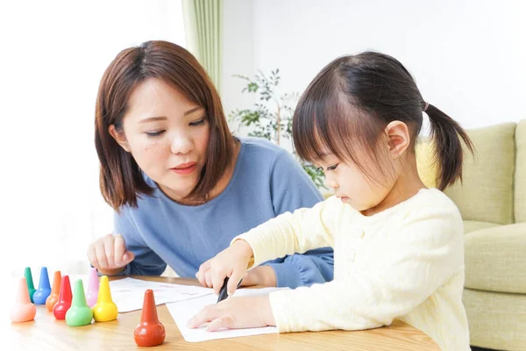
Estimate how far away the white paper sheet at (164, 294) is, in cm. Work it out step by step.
Opposite edges: (117, 307), (210, 288)
Actual size ~ 18.9 cm
Size in the image = sqrt((210 - 117)**2 + (307 - 288)**2) = 95 px
Focal length ~ 610 px
Depth = focal length * actual size / size in the image = 610 * 18.9 / 95 = 121.4 cm
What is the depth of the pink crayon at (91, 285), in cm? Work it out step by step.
Opposite edges: (95, 268), (90, 307)
Actual size ~ 7.1 cm
Size in the image = sqrt((95 - 90)**2 + (307 - 268)**2) = 39 px
Depth = focal length * actual size / size in the image = 610 * 7.1 / 39 = 111.1 cm
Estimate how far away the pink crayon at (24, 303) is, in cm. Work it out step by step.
Opposite edges: (23, 277), (21, 322)
Actual size ~ 7.8 cm
Size in the image = sqrt((23 - 21)**2 + (322 - 277)**2) = 45 px
Depth = focal length * actual size / size in the image = 610 * 7.8 / 45 = 105.7 cm
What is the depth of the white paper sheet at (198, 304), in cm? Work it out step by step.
Opposite edges: (167, 303), (281, 289)
Actual size ~ 18.5 cm
Size in the image = sqrt((281 - 167)**2 + (303 - 289)**2) = 115 px
Depth = focal length * actual size / size in the image = 610 * 18.5 / 115 = 98.1 cm
